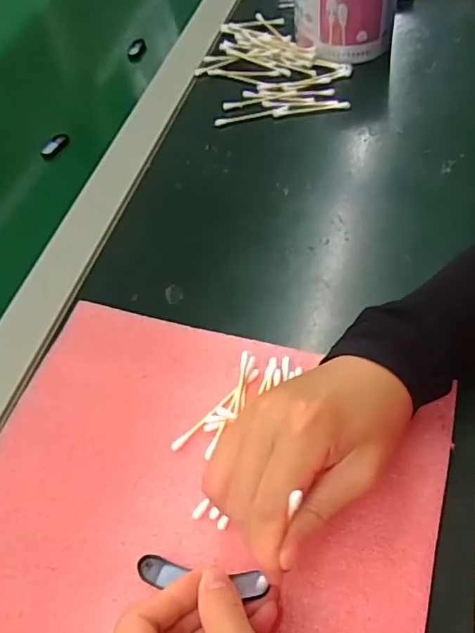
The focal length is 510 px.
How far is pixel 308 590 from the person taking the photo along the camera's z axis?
9.46 inches

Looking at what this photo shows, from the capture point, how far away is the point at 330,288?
1.284ft

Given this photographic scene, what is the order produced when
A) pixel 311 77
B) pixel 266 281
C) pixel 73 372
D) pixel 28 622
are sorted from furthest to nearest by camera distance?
1. pixel 311 77
2. pixel 266 281
3. pixel 73 372
4. pixel 28 622

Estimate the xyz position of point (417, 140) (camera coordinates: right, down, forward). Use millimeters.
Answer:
(170, -157, 479)

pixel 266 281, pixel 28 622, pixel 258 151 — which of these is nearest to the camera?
pixel 28 622

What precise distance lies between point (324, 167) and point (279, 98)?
0.114 metres

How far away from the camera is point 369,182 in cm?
44.3

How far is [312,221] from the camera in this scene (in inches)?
16.74

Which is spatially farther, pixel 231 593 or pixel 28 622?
pixel 28 622

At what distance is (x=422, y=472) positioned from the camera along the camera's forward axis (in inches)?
10.57

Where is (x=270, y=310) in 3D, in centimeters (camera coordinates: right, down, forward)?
(2.9, -0.1, 39.0)

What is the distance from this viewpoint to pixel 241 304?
395 millimetres

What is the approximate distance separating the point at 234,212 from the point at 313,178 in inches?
3.01

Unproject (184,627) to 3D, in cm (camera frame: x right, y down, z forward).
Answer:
(-2.3, 14.3, 22.2)

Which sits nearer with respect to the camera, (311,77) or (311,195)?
(311,195)

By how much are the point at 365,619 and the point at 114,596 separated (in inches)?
4.95

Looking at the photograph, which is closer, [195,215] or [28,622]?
[28,622]

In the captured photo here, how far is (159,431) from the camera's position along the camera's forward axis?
0.310m

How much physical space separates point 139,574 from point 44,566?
51mm

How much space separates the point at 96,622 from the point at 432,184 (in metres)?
0.402

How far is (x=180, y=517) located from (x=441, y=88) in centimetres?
49.6

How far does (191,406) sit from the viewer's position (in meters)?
0.317

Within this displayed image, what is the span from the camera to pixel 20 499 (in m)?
0.292
